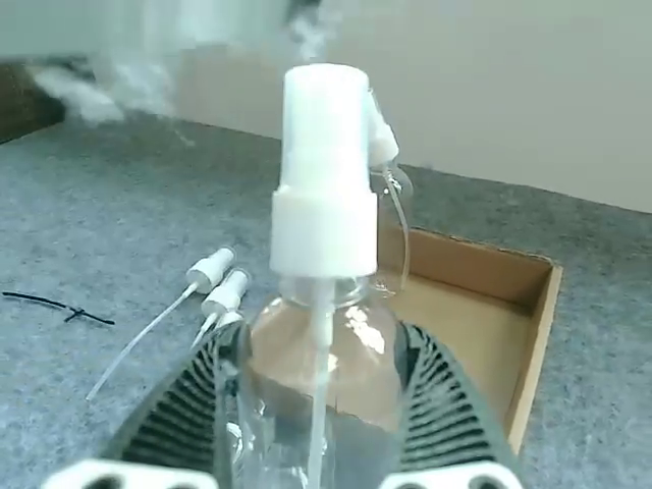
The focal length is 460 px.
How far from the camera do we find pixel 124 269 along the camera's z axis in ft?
1.217

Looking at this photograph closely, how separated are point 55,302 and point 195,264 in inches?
4.15

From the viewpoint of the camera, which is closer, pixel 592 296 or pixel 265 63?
pixel 592 296

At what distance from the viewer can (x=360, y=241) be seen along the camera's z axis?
9.8 cm

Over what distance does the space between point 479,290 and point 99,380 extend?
256 mm

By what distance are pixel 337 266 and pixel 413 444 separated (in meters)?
0.037

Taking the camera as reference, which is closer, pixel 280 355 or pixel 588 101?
pixel 280 355

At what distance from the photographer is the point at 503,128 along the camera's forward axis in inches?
16.67

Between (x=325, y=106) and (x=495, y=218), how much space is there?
0.344m

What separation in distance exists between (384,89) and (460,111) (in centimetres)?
8.0

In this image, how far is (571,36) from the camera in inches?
14.16

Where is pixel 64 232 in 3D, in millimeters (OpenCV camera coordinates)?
(-248, -11, 419)

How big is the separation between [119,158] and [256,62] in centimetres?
19.3

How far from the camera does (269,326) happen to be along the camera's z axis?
0.350 ft

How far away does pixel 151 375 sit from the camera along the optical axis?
0.285 meters

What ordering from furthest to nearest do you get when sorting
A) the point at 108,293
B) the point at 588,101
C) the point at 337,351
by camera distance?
1. the point at 588,101
2. the point at 108,293
3. the point at 337,351

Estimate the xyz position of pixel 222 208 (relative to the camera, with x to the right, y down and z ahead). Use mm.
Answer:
(-110, -35, 439)

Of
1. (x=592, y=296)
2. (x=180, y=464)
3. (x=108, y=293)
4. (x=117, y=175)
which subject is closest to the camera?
(x=180, y=464)

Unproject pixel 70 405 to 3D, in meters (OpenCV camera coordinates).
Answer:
(-0.157, 0.095, 0.270)

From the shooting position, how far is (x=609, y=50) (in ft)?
1.155

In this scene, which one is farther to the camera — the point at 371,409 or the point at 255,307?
the point at 255,307

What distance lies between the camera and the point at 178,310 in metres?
0.330

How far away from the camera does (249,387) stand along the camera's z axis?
107 mm
